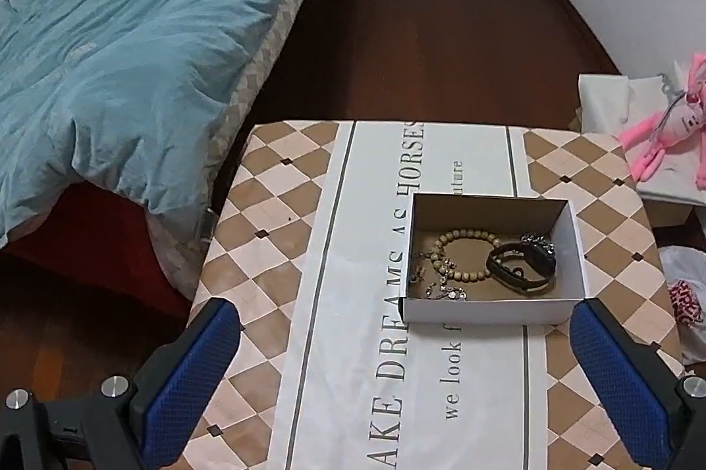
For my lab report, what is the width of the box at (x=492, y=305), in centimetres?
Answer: 13.4 centimetres
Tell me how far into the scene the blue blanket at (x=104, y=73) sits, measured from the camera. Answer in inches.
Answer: 16.8 inches
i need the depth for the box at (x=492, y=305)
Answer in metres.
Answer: 0.349 metres
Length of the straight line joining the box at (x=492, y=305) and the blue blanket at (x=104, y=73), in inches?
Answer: 21.9 inches
